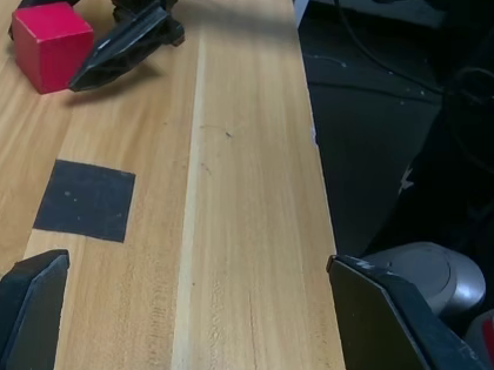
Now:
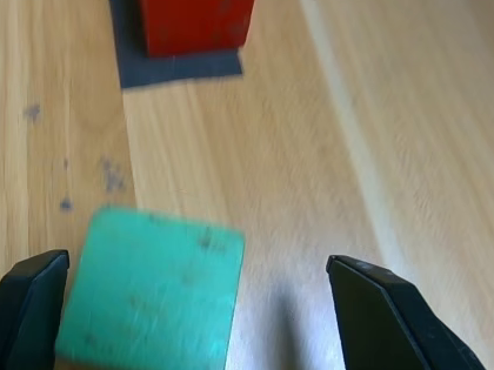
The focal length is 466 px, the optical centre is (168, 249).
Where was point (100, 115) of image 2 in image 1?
[9, 240]
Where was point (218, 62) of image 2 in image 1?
[109, 229]
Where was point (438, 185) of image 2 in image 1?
[228, 357]
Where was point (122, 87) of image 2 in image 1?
[33, 227]
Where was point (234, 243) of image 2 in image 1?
hidden
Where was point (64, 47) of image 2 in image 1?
[7, 188]
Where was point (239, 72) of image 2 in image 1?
[121, 240]
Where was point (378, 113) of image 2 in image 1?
[206, 295]
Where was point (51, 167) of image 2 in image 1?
out of view
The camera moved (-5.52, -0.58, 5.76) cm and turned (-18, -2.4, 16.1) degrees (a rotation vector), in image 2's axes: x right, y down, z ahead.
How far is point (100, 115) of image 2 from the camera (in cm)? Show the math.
Same point in image 1: (9, 240)
Lens distortion: small
Without the rotation = (9, 240) rotated by (18, 2.4, -16.1) degrees = (7, 135)
Disparity in x = 7 − 100 = -93 px
Pixels from centre = 7 − 168 = -161 px
Depth = (focal length × move right − pixels from centre × move ahead) ÷ disparity = (466 × (-5.52) − (-161) × 5.76) ÷ (-93) = (-2572.32 − (-927.36)) ÷ (-93) = -1644.96 ÷ (-93) = 17.7 cm
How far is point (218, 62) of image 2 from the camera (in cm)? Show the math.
Same point in image 1: (109, 229)
Lens distortion: small
Without the rotation = (109, 229) rotated by (18, 2.4, -16.1) degrees = (101, 94)
Disparity in x = 101 − 218 = -117 px
Pixels from centre = 101 − 168 = -67 px
Depth = (focal length × move right − pixels from centre × move ahead) ÷ disparity = (466 × (-5.52) − (-67) × 5.76) ÷ (-117) = (-2572.32 − (-385.92)) ÷ (-117) = -2186.4 ÷ (-117) = 18.7 cm
